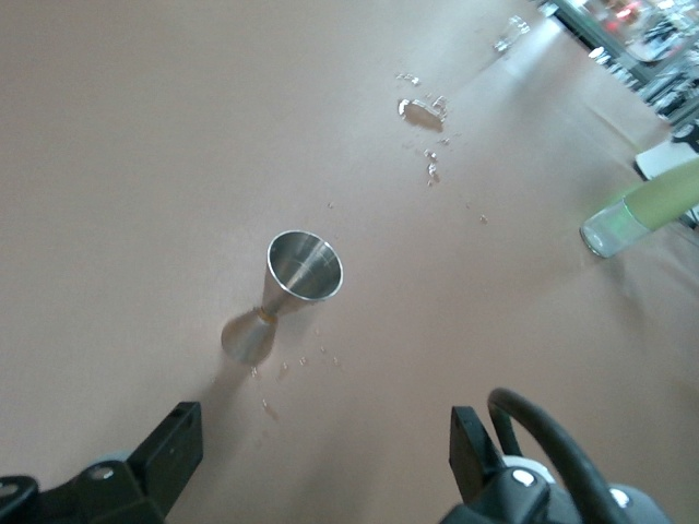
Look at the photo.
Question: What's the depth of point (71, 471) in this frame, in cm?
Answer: approx. 23.8 cm

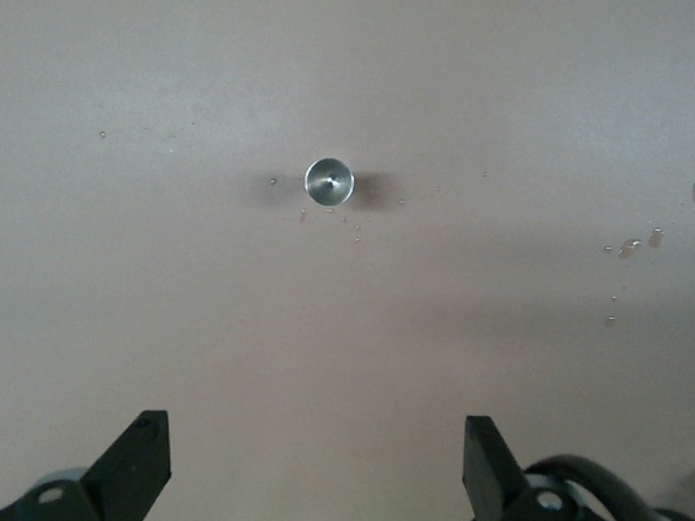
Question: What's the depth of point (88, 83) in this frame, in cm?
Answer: approx. 59.7 cm

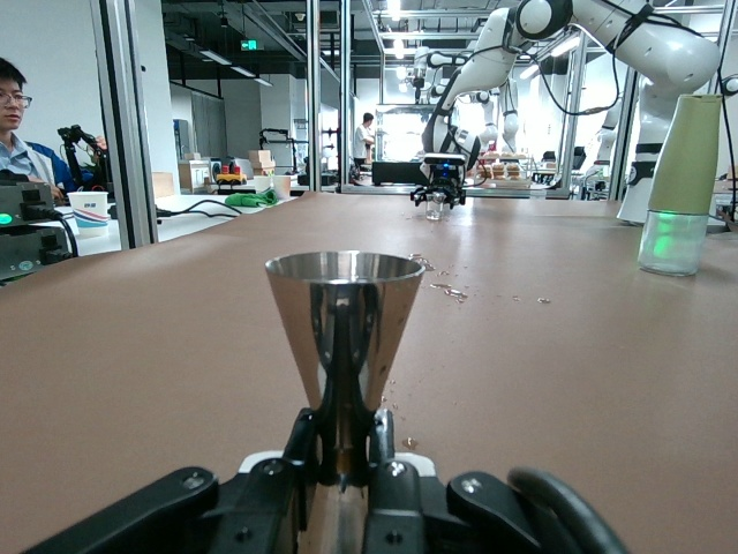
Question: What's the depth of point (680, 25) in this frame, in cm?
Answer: approx. 90.2 cm

